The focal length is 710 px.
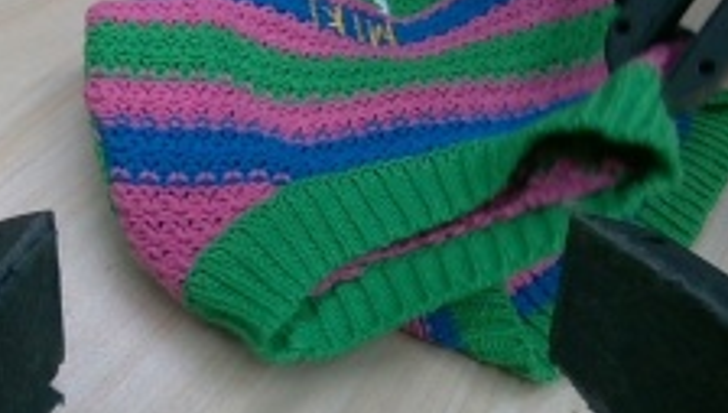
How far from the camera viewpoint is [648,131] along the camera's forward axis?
0.16m

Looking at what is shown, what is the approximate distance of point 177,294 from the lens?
154 millimetres

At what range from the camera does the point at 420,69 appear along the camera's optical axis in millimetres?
214

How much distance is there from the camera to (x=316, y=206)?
0.554 feet

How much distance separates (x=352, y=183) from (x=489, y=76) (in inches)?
2.54

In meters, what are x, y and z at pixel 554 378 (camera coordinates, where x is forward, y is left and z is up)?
(0.177, -0.044, -0.041)

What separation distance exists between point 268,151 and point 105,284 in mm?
51

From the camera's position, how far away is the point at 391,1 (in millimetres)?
232

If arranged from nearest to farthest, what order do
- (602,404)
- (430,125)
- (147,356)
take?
(602,404) → (147,356) → (430,125)

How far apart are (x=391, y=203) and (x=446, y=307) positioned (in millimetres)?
28

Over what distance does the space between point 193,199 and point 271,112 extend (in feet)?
0.12

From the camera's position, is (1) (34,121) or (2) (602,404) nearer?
(2) (602,404)

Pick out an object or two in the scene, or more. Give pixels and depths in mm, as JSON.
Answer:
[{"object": "open hem", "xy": [404, 219], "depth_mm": 174}]

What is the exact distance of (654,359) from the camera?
3.40 inches

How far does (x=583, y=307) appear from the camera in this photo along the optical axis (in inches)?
3.88

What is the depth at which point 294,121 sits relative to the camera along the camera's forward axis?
0.604ft

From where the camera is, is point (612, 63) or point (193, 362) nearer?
point (193, 362)

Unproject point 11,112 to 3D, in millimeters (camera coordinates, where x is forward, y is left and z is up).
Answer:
(184, 98, 27)
